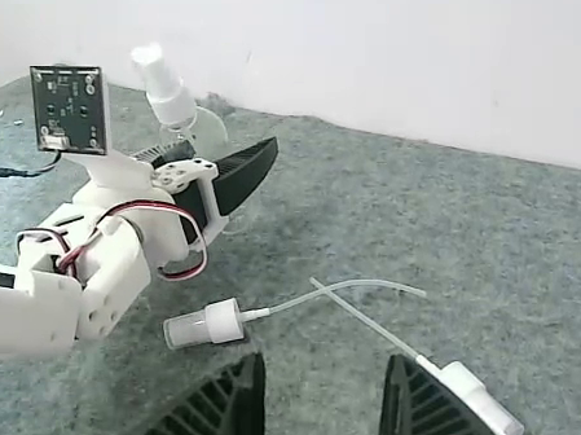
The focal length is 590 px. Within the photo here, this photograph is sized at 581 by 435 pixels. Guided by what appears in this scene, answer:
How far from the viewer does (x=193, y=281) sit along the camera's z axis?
349 mm

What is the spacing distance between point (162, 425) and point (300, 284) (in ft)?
0.757

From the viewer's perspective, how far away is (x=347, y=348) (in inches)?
11.47

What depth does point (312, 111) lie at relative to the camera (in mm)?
485

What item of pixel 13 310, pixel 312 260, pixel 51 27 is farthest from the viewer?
pixel 51 27

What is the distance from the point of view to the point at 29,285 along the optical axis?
24.3cm

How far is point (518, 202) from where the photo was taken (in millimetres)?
361

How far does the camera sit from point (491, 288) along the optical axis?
12.20 inches

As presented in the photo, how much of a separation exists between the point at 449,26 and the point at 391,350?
0.229 metres

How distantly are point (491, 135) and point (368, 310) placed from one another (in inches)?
7.24

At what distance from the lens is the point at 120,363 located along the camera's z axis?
1.012 feet

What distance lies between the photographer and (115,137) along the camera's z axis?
1.632 ft

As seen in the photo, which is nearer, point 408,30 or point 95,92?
point 95,92

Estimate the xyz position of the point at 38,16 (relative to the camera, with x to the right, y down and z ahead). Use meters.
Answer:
(-0.251, -0.199, 0.600)

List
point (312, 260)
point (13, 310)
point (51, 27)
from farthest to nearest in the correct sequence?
point (51, 27), point (312, 260), point (13, 310)

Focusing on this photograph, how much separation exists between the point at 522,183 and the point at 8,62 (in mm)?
566

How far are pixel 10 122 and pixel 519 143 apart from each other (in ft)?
1.431

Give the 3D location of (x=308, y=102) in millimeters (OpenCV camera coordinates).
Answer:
(15, -93, 483)

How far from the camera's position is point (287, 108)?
49.5 cm

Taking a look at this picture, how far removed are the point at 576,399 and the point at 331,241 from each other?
0.522 ft

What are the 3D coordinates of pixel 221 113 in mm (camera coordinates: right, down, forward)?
(-60, -90, 516)

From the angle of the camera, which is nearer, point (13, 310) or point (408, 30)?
point (13, 310)
